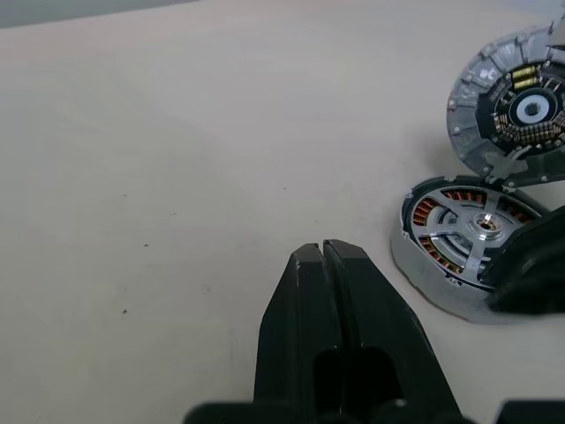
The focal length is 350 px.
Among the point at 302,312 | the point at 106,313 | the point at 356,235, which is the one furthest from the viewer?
the point at 356,235

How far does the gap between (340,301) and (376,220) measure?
14.8cm

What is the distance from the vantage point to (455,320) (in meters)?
0.170

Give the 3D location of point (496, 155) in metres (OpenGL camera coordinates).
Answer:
(0.120, 0.034, -0.195)

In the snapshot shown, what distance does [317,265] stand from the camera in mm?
81

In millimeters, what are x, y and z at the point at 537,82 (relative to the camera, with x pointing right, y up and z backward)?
(131, 69, -178)

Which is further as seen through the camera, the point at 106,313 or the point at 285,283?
the point at 106,313

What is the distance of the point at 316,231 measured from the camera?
0.655 ft

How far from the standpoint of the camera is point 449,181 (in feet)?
0.661

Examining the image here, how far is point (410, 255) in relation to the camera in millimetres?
174

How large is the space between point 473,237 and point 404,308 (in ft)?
0.415

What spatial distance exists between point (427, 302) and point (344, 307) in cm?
12.6

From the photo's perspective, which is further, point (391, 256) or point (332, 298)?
point (391, 256)

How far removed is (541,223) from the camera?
14.7 centimetres

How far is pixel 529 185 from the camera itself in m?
0.192

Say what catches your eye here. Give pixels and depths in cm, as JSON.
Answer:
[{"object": "motor housing", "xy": [445, 265], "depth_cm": 16.3}, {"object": "lid", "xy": [521, 102], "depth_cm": 18.3}, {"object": "spoked rotor", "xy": [480, 228], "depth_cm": 17.6}]

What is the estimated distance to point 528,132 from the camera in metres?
0.186

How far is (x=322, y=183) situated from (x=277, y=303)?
160mm
